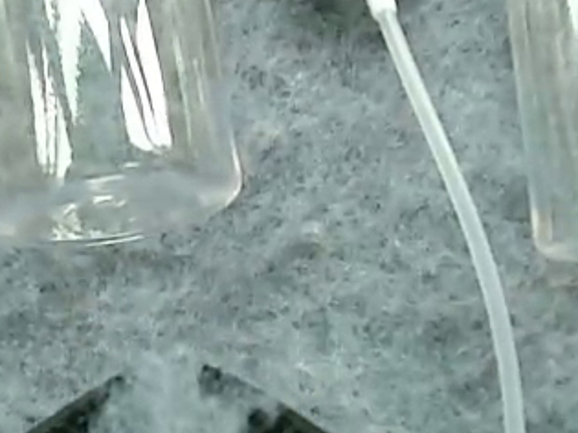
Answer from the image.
nearer item, the uncapped bottle @ <77, 30> vs point <342, 43> ... The uncapped bottle @ <77, 30>
far object point <43, 186> vs point <489, 323> ... Point <489, 323>
point <564, 299> vs point <30, 224> closest ... Point <30, 224>
estimated 3D distance, point <489, 323> to point <411, 323> ... 1.3 cm
distance between the uncapped bottle @ <77, 30> and point <342, 43> ... 5.1 cm
